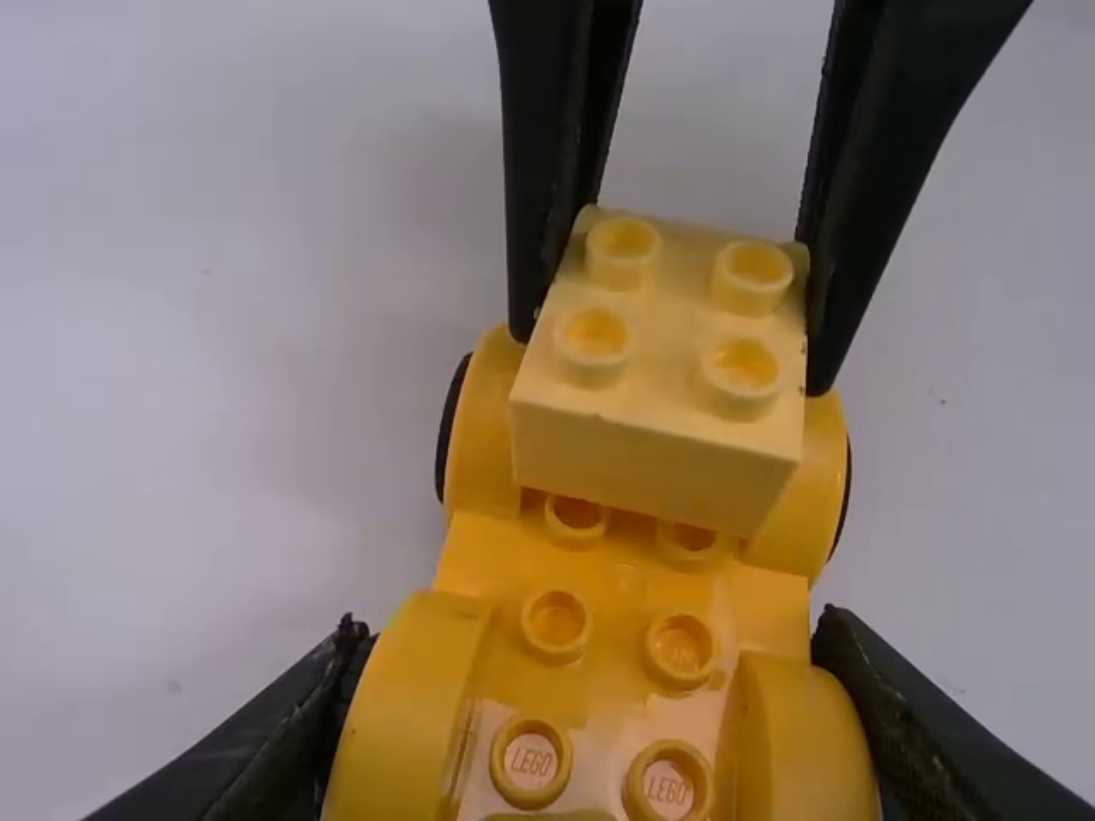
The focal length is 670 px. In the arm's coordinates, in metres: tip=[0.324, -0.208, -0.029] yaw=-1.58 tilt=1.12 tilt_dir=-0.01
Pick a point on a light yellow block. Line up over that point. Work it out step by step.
Light yellow block: at (666, 360)
Where the gripper would land: (565, 659)
Offset right in the picture ≈ 0.013 m
Offset up in the picture ≈ 0.023 m
Picture right, in the arm's axes = (cos(yaw), sin(yaw)) = (cos(-1.58), sin(-1.58)) = (-0.009, -1.000)
Picture up, in the arm's axes = (-sin(yaw), cos(yaw)) = (1.000, -0.009)
Move = offset right × picture right + offset up × picture up = 0.013 × (-0.009, -1.000) + 0.023 × (1.000, -0.009) = (0.023, -0.013) m
New position = tip + move = (0.324, -0.208) + (0.023, -0.013) = (0.347, -0.221) m
Distance to move = √(0.023² + (-0.013)²) = 0.026 m
Lined up before moving (within 0.02 m)? 0.026 ≥ 0.02, so no
